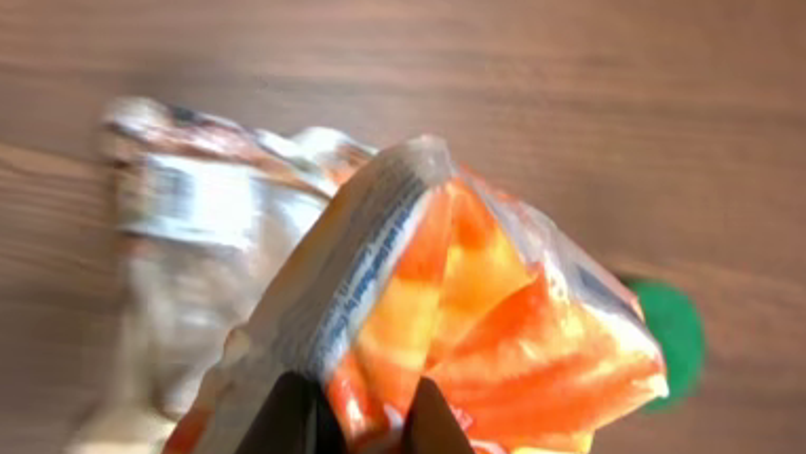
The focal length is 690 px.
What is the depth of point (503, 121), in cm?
42.1
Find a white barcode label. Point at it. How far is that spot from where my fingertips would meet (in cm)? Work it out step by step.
Where the fingertips would meet: at (346, 413), depth ≈ 9.5 cm
White barcode label: at (203, 193), depth ≈ 33.0 cm
Forward = object depth - fingertip depth = 33.0 - 9.5 = 23.5 cm
Right of the fingertips ≈ -7.1 cm
Down from the fingertips ≈ -2.3 cm
Distance = √(forward² + right² + down²) = √(23.5² + (-7.1)² + (-2.3)²) = 24.7 cm
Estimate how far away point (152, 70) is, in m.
0.371
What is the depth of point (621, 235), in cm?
44.0
